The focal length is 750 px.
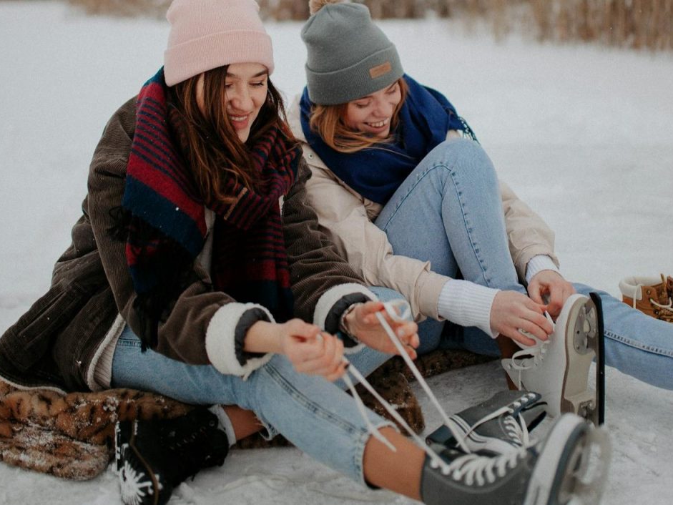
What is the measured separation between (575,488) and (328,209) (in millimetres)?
1106

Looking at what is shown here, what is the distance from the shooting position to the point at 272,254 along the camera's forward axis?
1826 mm

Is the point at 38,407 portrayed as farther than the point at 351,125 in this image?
No

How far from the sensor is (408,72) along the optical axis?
268 inches

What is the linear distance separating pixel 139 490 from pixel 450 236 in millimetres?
1016

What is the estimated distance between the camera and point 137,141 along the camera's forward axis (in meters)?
1.65

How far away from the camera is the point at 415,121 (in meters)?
2.35

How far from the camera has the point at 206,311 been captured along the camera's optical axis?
1517mm

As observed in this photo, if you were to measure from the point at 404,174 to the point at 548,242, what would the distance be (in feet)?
1.56

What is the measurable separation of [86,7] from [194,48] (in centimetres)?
652

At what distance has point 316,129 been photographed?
225 cm

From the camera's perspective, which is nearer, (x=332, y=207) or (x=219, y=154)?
(x=219, y=154)

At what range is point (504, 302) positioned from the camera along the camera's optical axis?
1808 millimetres

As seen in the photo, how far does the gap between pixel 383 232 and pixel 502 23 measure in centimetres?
528

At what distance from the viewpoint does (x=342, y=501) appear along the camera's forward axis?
1.62 meters

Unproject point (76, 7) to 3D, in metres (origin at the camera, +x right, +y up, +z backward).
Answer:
(-2.60, 2.44, -7.45)

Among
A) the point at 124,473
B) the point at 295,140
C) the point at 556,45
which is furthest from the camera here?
the point at 556,45

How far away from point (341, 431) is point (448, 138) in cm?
124

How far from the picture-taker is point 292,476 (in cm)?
173

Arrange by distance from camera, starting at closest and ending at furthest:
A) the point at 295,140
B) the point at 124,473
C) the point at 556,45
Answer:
the point at 124,473 → the point at 295,140 → the point at 556,45

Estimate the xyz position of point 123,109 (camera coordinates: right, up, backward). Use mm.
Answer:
(-517, 348, -1811)

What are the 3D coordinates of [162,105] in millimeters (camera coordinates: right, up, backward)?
(-401, 339, -1724)

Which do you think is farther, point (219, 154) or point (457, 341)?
point (457, 341)
